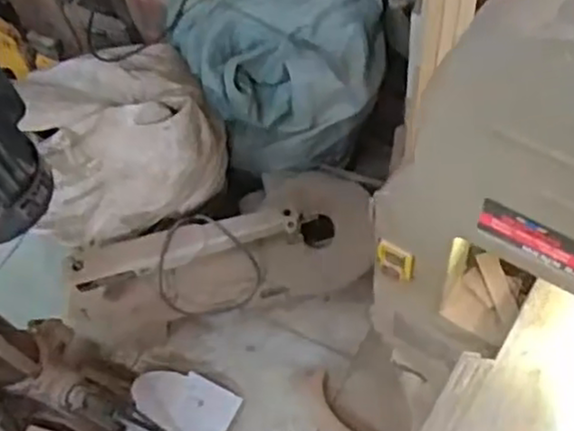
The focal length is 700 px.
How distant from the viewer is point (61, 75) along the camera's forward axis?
1.351 metres

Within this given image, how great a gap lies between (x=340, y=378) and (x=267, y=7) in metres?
0.729

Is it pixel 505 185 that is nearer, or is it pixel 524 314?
pixel 505 185

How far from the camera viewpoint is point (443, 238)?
21.72 inches

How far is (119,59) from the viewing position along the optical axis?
4.282 ft

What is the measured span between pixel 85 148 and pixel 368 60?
551mm

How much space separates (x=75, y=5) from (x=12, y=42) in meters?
0.170

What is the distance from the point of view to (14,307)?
4.947ft

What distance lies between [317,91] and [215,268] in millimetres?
392

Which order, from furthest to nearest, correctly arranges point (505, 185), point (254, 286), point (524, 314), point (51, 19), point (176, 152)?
point (51, 19) > point (254, 286) > point (176, 152) > point (524, 314) > point (505, 185)

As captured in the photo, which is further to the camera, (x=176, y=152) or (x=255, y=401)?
(x=255, y=401)

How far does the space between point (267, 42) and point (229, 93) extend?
128 millimetres

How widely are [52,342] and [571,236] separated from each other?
2.664ft

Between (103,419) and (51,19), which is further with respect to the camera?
(51,19)

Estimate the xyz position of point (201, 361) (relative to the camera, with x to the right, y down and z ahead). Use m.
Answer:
(-0.173, 0.298, 1.452)

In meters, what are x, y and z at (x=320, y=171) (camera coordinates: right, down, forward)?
(0.067, -0.086, 1.359)

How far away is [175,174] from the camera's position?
1232mm

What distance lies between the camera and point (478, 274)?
0.679 m

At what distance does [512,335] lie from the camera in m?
0.616

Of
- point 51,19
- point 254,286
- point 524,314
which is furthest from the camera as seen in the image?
point 51,19

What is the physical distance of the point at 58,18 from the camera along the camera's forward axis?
5.779 ft

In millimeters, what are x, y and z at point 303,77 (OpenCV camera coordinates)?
(32, -261, 1316)

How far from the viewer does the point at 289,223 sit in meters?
1.266
